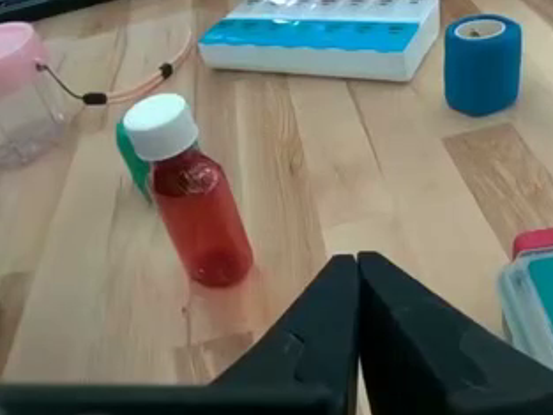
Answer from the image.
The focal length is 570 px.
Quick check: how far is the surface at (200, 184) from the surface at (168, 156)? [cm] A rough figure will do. 2 centimetres.
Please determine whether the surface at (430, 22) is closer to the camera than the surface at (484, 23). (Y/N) N.
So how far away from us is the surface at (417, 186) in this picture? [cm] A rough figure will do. 34 centimetres.
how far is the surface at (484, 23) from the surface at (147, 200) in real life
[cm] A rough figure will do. 25 centimetres.
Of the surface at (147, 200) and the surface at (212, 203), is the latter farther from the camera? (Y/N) N.
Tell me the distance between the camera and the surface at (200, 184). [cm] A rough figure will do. 27 centimetres.
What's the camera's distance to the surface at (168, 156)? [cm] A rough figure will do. 26 centimetres.
